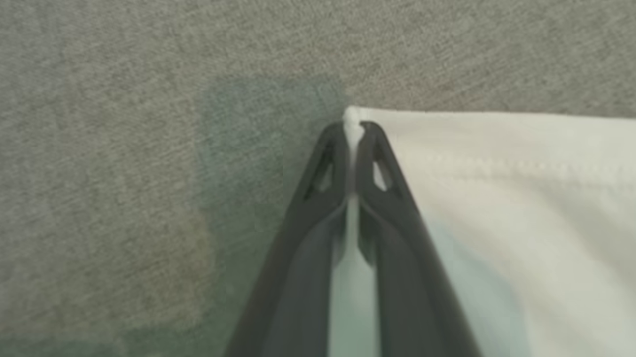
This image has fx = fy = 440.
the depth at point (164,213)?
approximately 11.0cm
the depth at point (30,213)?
approximately 10.8cm
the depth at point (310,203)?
approximately 8.1cm
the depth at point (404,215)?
approximately 7.8cm
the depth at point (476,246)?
approximately 11.3cm
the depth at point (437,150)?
approximately 11.3cm
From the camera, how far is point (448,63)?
approximately 11.3cm
